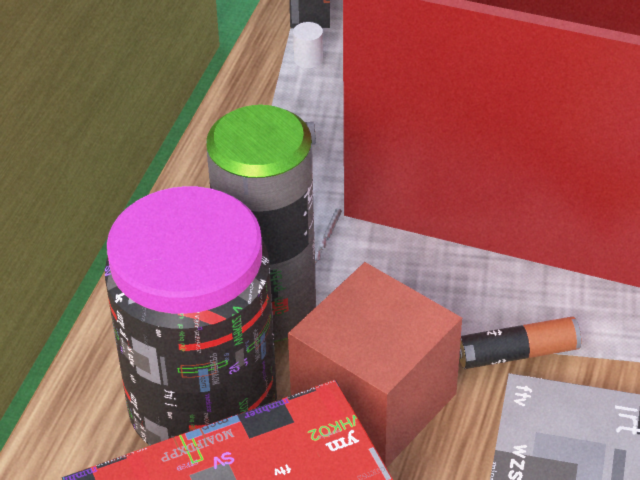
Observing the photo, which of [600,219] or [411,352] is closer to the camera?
[411,352]

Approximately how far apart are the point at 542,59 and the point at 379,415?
0.199 metres

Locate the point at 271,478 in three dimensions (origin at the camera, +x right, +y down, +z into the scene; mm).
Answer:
(-22, 108, 698)

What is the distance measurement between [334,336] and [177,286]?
101 mm

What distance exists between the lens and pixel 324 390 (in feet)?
2.402

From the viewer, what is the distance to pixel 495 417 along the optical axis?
816mm

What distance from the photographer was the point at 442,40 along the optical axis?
80.2cm

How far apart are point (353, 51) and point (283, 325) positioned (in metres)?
0.153

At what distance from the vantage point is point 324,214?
922 mm

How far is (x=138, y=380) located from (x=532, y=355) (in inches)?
8.54

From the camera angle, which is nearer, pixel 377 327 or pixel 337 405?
pixel 337 405

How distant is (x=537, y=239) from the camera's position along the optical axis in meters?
0.879

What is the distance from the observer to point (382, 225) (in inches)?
36.02

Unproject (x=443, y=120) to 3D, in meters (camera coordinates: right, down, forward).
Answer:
(0.067, -0.065, 0.840)

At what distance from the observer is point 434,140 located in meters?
0.853

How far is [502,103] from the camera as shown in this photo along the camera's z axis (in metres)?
0.817

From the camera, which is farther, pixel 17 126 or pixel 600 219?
pixel 17 126
